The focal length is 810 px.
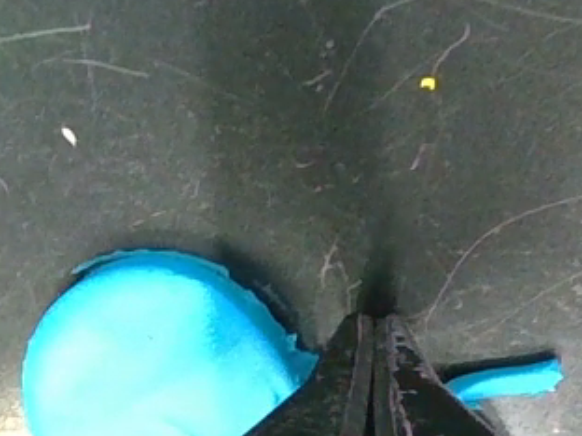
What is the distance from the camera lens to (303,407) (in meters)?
0.099

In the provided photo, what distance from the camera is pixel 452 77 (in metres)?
0.133

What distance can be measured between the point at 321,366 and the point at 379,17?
2.26 inches

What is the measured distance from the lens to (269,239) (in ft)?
0.498

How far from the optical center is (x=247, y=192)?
0.489 ft

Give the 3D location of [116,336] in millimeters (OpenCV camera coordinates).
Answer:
(-33, 23, 160)

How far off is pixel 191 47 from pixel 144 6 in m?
0.010

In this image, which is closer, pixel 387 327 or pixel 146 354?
pixel 387 327

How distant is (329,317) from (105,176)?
5.0cm

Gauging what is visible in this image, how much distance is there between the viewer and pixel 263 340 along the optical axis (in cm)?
15.2

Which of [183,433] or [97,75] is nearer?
[97,75]

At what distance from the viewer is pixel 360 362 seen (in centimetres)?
11.5

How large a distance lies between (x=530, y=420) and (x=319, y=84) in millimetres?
77

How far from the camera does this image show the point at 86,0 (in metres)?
0.142

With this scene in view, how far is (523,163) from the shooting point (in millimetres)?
135

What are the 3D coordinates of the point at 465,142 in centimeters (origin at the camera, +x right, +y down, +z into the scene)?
(3.0, -1.3, 13.6)

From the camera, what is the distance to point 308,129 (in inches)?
5.59

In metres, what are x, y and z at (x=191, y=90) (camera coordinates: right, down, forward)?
(-0.017, -0.022, 0.144)

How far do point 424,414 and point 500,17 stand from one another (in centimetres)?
6.7

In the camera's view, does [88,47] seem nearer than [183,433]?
Yes
